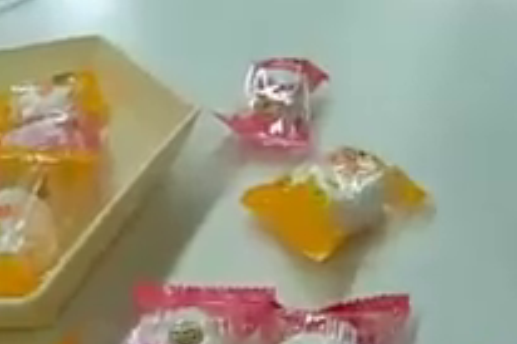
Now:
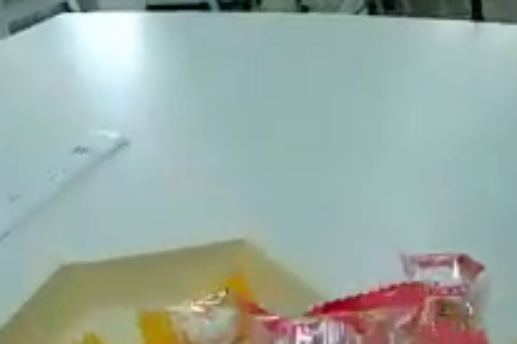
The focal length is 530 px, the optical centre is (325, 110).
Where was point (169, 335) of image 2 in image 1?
[7, 108]
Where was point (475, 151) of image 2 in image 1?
[365, 3]
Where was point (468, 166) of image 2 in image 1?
[353, 13]
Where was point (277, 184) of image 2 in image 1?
[163, 17]
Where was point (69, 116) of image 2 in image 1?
out of view
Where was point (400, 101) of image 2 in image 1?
out of view
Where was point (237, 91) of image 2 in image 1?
out of view
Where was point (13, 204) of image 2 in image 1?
out of view
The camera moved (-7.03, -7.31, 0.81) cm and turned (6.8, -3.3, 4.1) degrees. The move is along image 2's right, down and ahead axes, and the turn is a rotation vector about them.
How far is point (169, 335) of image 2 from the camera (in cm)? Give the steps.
In image 1: (7, 108)
Lens distortion: too large to triangulate
Depth: about 23.7 cm
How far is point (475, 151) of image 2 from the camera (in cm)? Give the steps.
In image 1: (365, 3)
Lens distortion: too large to triangulate
Depth: about 42.1 cm
